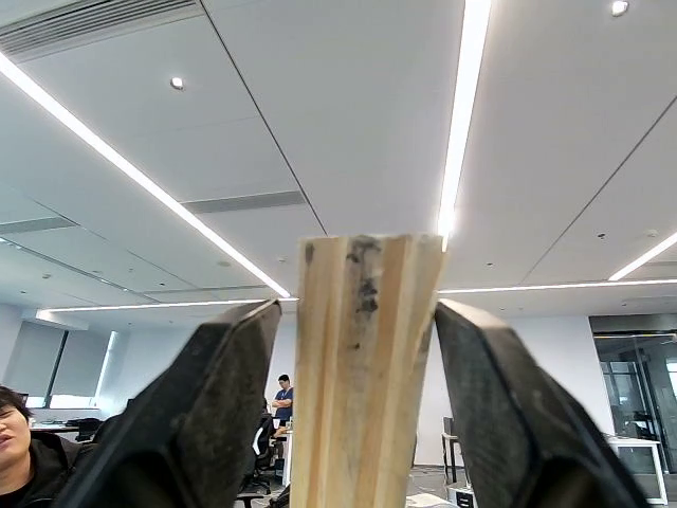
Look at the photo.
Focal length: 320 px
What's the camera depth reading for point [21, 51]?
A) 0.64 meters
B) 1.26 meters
B
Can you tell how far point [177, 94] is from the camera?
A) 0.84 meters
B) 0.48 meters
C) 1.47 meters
C
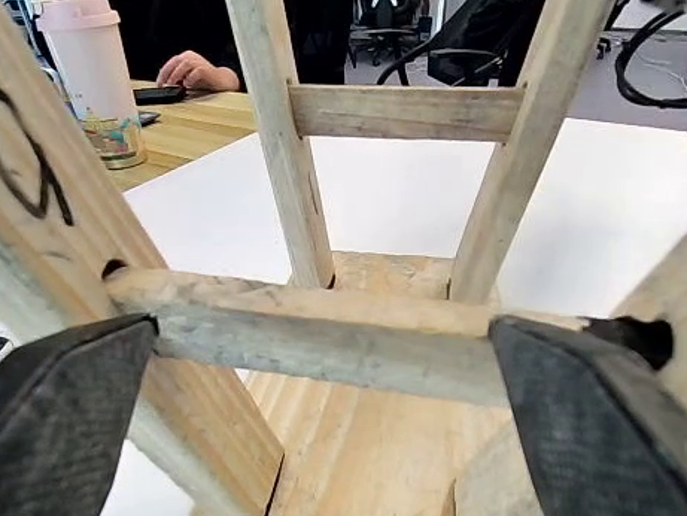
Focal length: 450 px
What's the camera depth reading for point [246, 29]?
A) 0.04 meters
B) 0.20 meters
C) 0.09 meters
B
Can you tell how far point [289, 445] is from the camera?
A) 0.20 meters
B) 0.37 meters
A
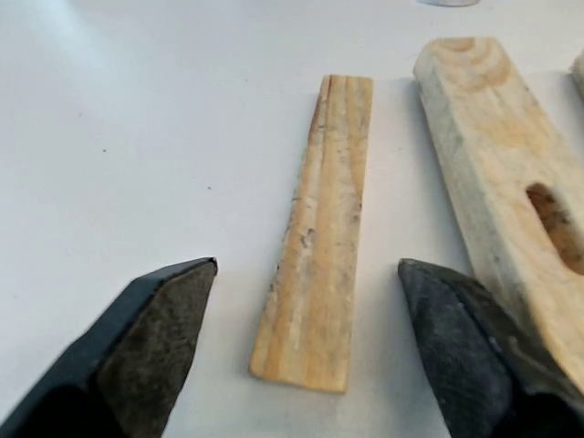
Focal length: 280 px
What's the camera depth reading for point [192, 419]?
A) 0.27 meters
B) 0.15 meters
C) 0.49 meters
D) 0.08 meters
D
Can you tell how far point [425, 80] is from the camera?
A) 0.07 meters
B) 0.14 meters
B
